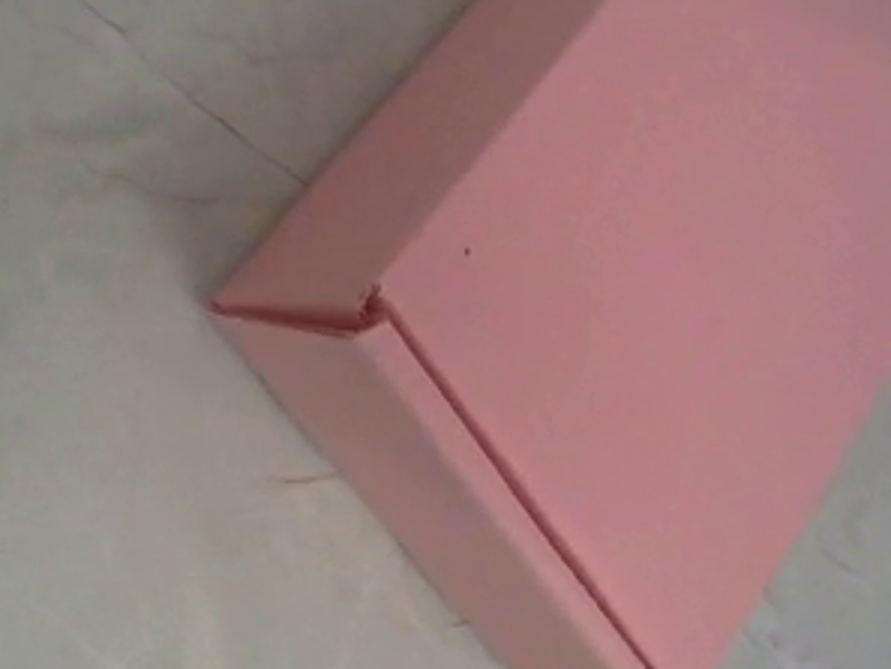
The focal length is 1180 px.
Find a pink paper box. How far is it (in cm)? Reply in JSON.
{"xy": [592, 301], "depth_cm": 18.0}
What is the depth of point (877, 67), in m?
0.220
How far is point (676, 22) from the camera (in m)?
0.189
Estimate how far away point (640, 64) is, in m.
0.185
